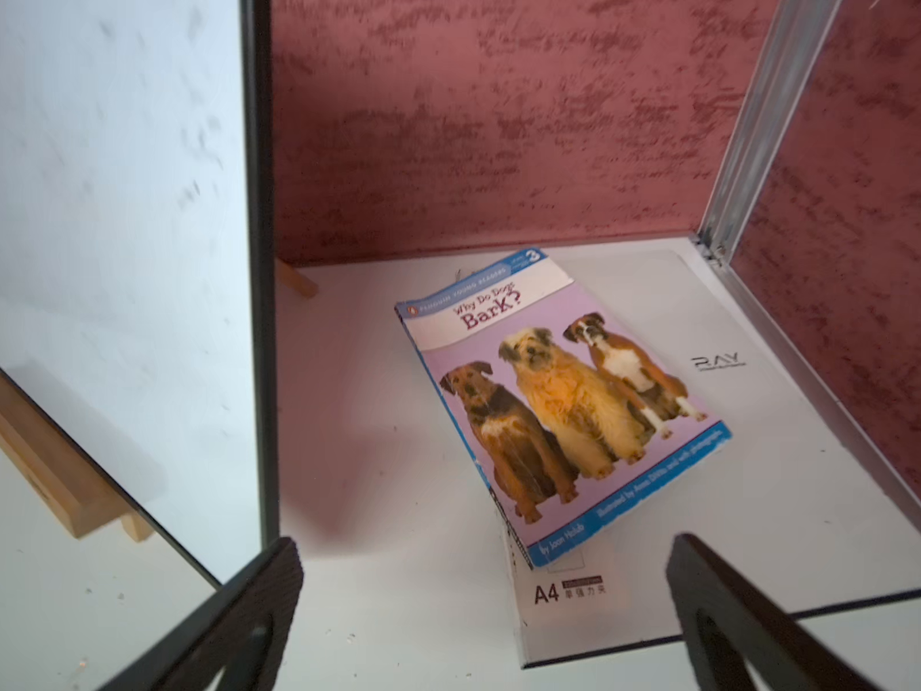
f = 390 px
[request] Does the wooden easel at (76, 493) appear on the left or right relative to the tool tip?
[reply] left
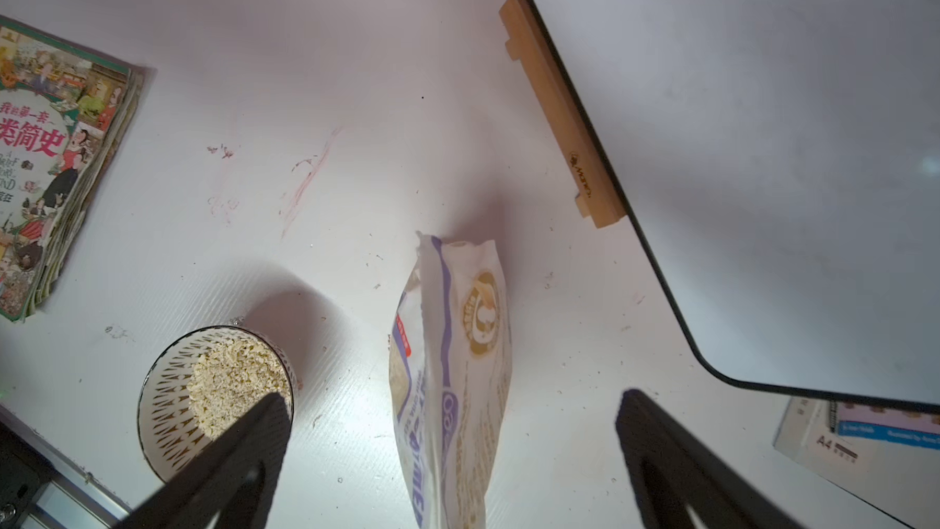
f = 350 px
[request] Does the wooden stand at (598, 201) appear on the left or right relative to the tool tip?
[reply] right
